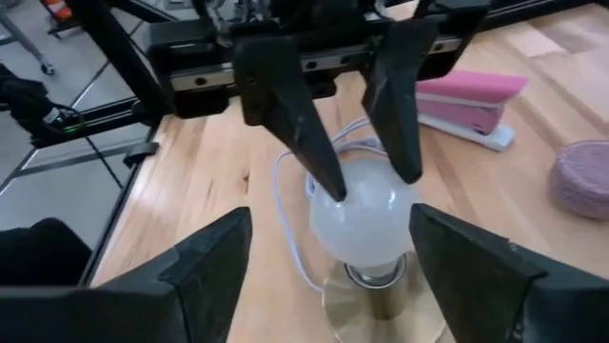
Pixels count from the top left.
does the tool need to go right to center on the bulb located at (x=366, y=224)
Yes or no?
Yes.
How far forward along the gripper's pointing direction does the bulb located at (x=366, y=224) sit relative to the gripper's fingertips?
30 mm.
